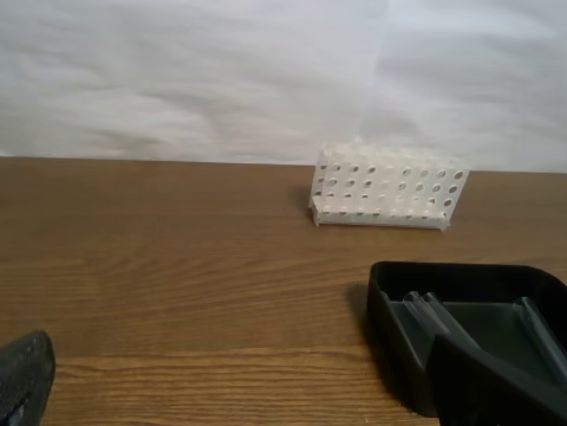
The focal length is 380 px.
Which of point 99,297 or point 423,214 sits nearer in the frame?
point 99,297

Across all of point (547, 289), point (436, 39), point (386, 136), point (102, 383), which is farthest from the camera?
point (386, 136)

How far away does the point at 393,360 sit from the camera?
0.313 metres

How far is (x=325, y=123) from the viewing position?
2.079 feet

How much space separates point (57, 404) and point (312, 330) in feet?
0.672

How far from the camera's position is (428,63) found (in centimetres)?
61.9

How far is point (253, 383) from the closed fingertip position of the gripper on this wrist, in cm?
20.9

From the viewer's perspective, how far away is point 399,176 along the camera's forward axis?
490 millimetres

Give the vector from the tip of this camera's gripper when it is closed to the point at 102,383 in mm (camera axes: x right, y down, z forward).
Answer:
(-119, 87, 165)

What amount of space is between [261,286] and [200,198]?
0.621ft

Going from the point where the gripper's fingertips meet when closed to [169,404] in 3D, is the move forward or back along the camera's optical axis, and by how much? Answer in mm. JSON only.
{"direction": "forward", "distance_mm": 162}

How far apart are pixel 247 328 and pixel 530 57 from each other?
63.0cm

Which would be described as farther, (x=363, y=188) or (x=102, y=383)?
(x=363, y=188)

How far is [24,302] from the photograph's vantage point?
311mm

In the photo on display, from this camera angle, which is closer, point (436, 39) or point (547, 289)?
point (547, 289)

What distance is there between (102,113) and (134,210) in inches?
7.41

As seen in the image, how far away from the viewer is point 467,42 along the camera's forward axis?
614 mm

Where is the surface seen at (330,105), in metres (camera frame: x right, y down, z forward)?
(0.072, -0.170, 0.620)

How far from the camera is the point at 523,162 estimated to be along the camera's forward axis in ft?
2.489

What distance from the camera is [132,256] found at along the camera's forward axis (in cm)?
38.8

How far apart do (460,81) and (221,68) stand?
0.382m

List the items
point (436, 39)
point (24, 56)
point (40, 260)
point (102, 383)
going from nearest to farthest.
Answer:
point (102, 383)
point (40, 260)
point (24, 56)
point (436, 39)

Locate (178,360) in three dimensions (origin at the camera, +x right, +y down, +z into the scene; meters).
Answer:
(-0.082, 0.115, 0.290)

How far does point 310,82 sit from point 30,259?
45.1 cm

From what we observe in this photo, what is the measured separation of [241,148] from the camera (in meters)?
0.626

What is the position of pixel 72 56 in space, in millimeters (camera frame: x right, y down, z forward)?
(-293, -218, 500)

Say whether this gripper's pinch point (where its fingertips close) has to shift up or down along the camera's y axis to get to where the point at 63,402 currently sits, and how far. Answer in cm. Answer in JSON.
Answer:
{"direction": "down", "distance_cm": 9.4}
